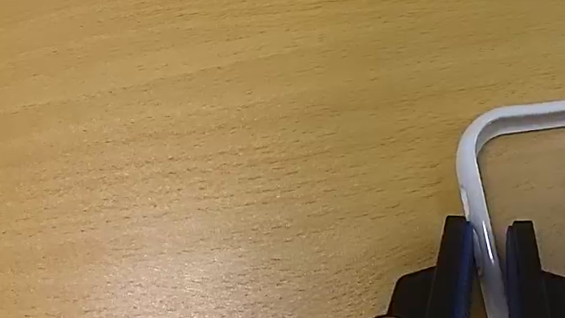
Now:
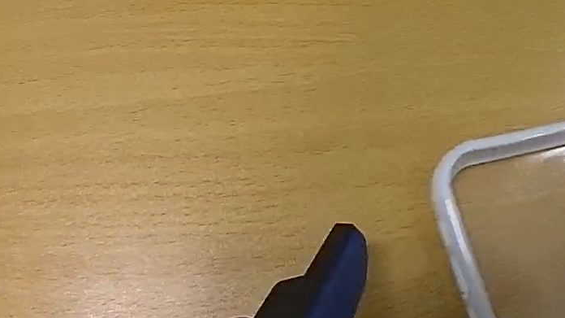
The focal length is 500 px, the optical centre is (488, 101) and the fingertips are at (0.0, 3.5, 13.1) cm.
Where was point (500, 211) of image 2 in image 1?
[529, 187]
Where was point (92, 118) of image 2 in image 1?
[104, 102]
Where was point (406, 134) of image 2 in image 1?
[426, 98]
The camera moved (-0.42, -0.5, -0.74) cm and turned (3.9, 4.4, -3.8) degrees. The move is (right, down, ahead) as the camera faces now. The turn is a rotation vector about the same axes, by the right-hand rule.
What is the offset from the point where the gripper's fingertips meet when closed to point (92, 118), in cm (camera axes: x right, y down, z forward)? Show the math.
Same point in image 1: (104, 102)
Lens distortion: too large to triangulate
Estimated depth: about 11.6 cm
Right of the camera: about -11.9 cm
Down from the camera: about 0.5 cm
From the fingertips = (right, down, depth) - fingertips = (-11.9, 0.5, 11.6) - (0.0, 3.5, 13.1) = (-11.9, -3.0, -1.5) cm
Is that point where the fingertips would close? no
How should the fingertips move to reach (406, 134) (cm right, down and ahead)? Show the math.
Same point in image 1: (426, 98)
Lens distortion: small
Corrected for the turn = (426, 98) rotated by (-3.9, -4.4, 3.8) degrees = (386, 127)
Parallax in x = 386 - 406 = -20 px
Pixels from centre = 386 - 488 = -102 px
Depth = (focal length * move right - pixels from centre * move ahead) / parallax = (500 * (-0.42) - (-102) * (-0.74)) / (-20) = (-210 - 75.48) / (-20) = -285.48 / (-20) = 14.3 cm
Right of the camera = (x - centre x) * depth / focal length = (406 - 488) * 14.3 / 500 = -2.3 cm
Down from the camera = (y - centre y) * depth / focal length = (134 - 101) * 14.3 / 500 = 0.9 cm
From the fingertips = (right, down, depth) - fingertips = (-2.3, 0.9, 14.3) - (0.0, 3.5, 13.1) = (-2.3, -2.6, 1.2) cm
Is that point where the fingertips would close? no
